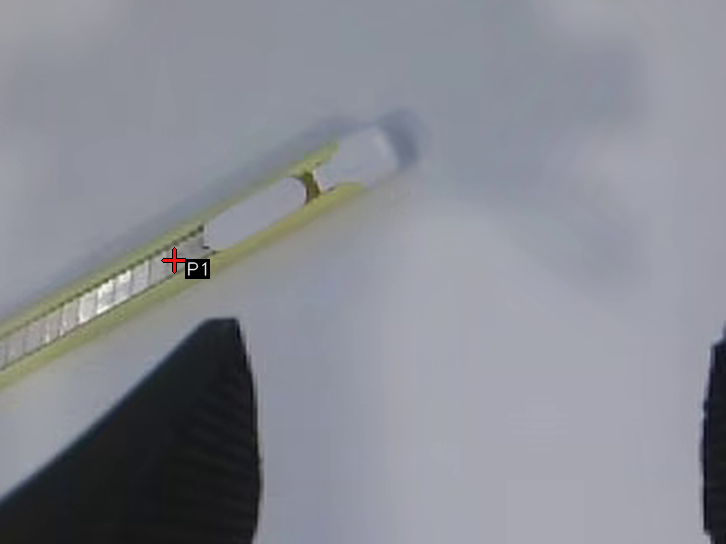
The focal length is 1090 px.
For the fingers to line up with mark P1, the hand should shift 0.074m to the left.
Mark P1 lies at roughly 0.277m from the camera.
